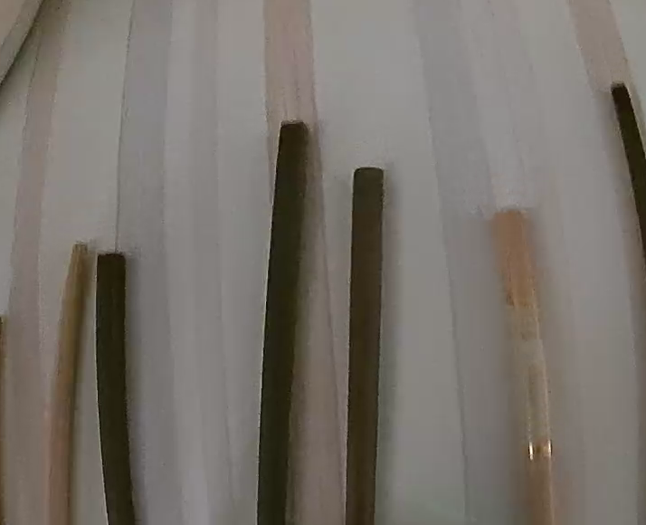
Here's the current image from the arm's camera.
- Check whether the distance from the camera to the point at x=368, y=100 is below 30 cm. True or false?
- True
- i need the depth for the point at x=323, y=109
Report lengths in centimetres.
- 16.2 cm
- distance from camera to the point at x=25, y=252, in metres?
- 0.181 m
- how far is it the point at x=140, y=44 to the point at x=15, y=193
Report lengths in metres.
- 0.069 m
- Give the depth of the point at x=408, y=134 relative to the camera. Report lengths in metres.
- 0.154 m
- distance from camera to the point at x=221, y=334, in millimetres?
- 156 mm
